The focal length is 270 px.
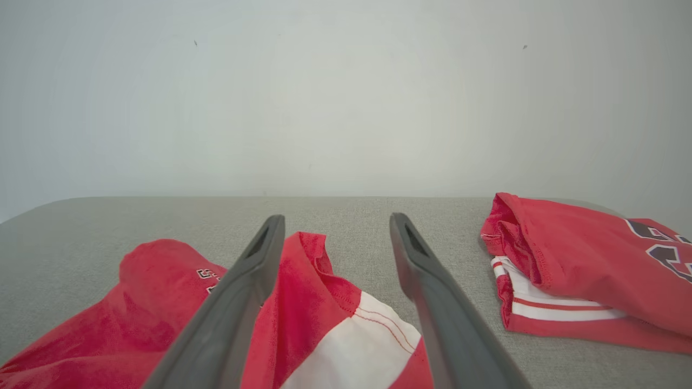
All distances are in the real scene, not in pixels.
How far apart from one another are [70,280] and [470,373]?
0.400m

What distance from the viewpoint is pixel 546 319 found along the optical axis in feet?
0.640

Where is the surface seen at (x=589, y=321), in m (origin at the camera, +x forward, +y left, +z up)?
(0.191, -0.183, -0.080)

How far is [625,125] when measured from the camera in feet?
1.461

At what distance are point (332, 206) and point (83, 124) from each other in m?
0.658

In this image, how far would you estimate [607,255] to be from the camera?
215 mm

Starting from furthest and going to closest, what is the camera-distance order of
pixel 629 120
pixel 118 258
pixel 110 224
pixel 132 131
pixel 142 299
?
1. pixel 132 131
2. pixel 629 120
3. pixel 110 224
4. pixel 118 258
5. pixel 142 299

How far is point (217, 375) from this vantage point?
0.181 feet

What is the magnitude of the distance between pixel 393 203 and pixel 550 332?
24.0 centimetres

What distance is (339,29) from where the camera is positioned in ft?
1.439

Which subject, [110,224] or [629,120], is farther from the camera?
[629,120]

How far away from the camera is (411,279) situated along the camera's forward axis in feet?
0.276

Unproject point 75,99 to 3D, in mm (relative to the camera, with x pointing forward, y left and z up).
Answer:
(559, 612, 261)

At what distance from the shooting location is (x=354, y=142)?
1.729 feet

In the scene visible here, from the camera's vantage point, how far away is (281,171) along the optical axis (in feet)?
1.900

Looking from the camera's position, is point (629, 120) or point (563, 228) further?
point (629, 120)

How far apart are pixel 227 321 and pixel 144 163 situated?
28.79 inches
